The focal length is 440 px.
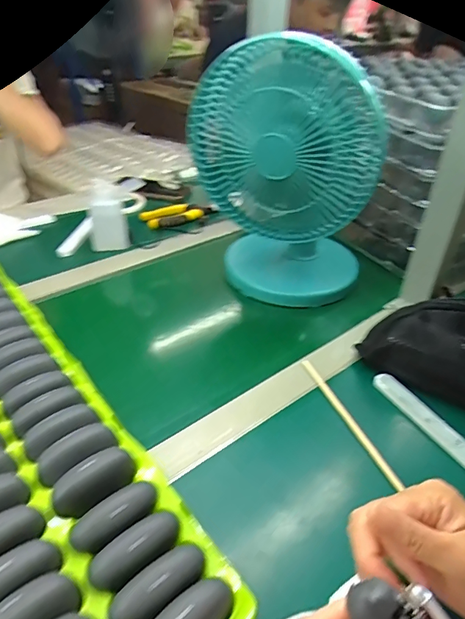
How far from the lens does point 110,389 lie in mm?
843

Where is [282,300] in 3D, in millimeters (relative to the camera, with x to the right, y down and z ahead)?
(69, -12, 608)

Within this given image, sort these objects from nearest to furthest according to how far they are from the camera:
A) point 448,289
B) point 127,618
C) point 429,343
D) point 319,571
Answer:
point 127,618 < point 319,571 < point 429,343 < point 448,289

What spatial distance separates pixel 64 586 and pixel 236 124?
47.4cm

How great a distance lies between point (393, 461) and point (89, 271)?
520 millimetres

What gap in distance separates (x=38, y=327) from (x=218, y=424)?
0.794ft

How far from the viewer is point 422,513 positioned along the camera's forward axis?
268mm

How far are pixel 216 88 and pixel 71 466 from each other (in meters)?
0.42

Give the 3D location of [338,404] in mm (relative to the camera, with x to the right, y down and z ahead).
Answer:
(109, 98, 451)

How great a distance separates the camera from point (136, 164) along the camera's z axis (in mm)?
1093

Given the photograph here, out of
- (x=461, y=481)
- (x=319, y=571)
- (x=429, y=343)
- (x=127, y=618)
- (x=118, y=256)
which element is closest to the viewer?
(x=127, y=618)

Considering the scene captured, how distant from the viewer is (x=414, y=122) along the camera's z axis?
583mm

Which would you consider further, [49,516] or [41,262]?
[41,262]

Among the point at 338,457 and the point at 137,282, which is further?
the point at 137,282

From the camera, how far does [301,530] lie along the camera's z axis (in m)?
0.35

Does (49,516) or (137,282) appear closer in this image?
(49,516)

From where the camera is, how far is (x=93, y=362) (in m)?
0.82

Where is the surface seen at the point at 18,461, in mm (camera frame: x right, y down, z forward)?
(-179, 127, 367)

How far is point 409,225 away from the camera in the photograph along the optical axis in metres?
0.64

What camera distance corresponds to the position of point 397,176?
2.004 ft

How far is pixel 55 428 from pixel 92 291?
1.437ft

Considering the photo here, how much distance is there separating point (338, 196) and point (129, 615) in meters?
0.45

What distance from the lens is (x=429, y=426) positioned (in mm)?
429
